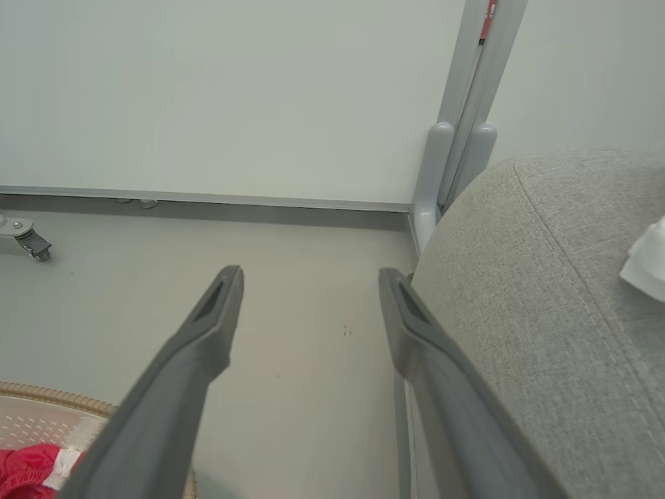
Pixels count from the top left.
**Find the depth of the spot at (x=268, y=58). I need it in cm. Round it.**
Approximately 50 centimeters

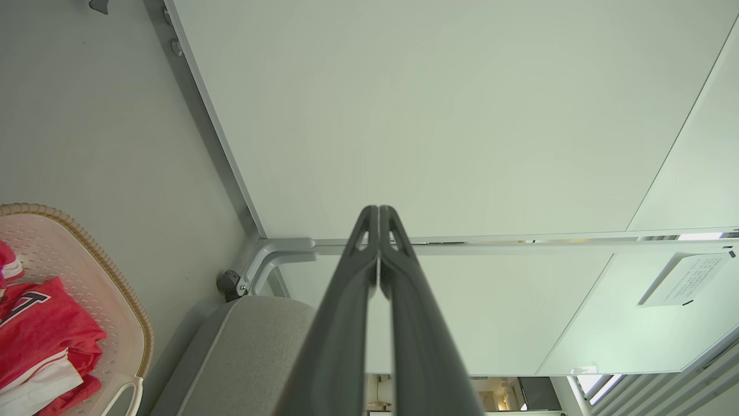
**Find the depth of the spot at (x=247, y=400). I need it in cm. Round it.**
Approximately 50 centimeters

